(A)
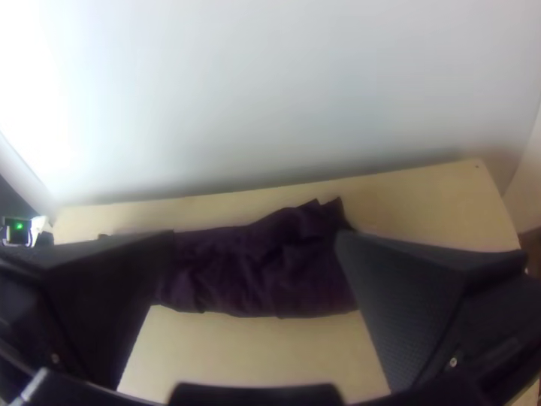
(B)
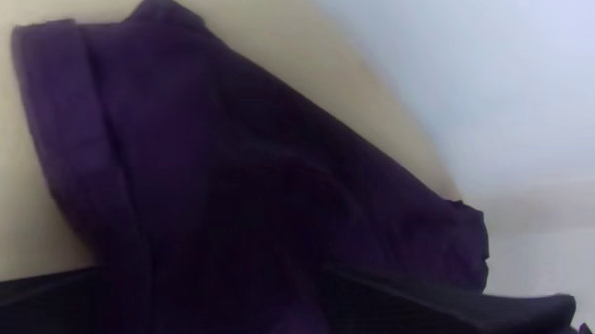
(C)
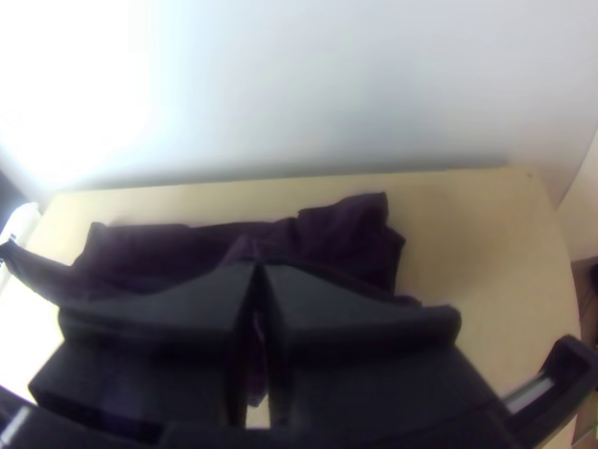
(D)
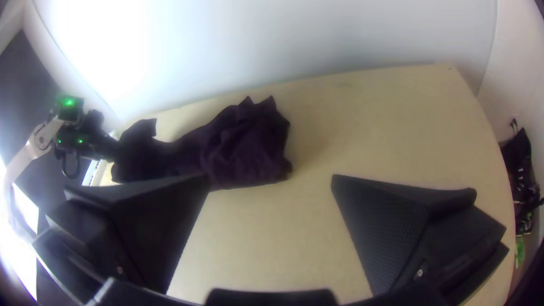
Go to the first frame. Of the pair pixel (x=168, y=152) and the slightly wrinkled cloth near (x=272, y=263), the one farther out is pixel (x=168, y=152).
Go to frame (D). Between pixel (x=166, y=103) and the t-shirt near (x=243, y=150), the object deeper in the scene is pixel (x=166, y=103).
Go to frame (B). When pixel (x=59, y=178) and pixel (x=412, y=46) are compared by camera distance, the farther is pixel (x=412, y=46).
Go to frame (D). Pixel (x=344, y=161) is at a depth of 29 centimetres.
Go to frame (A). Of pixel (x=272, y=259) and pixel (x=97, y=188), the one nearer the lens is pixel (x=272, y=259).
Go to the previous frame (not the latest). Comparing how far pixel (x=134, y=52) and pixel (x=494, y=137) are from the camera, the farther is pixel (x=494, y=137).
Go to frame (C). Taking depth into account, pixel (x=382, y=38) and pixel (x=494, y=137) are 31 centimetres apart.
